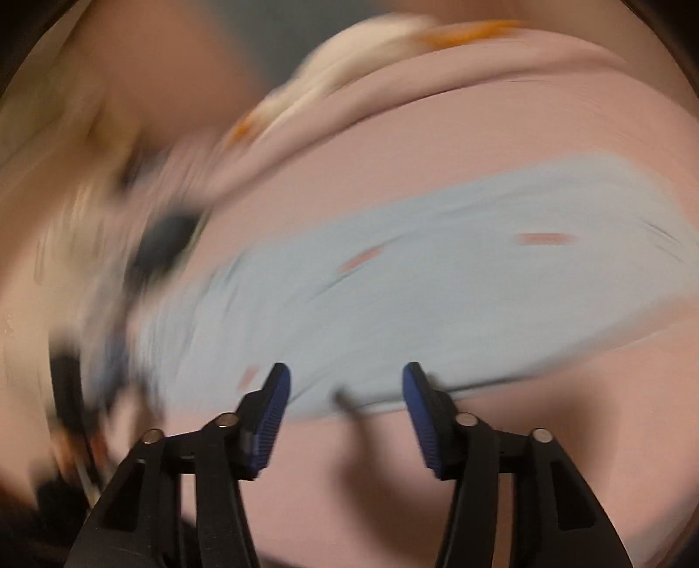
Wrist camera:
> How far is the point at column 314, row 238 from where the picture was taken?
(A) 23 inches (B) 75 inches (C) 12 inches (D) 41 inches
C
> Estimate the distance between the camera and the point at column 387, row 403.
(A) 3 inches (B) 6 inches
B
> 20 inches: is the point at column 293, row 395 farther than that from the camera?
(A) Yes (B) No
B
> Let me know the depth of the point at column 441, row 324.
(A) 7 inches (B) 4 inches (C) 3 inches (D) 10 inches
A
> nearer the camera? the point at column 188, row 391 or the point at column 441, row 367
(A) the point at column 441, row 367 (B) the point at column 188, row 391
A
> distance the point at column 314, row 238 and the point at column 441, row 367
(A) 9 inches (B) 4 inches
A
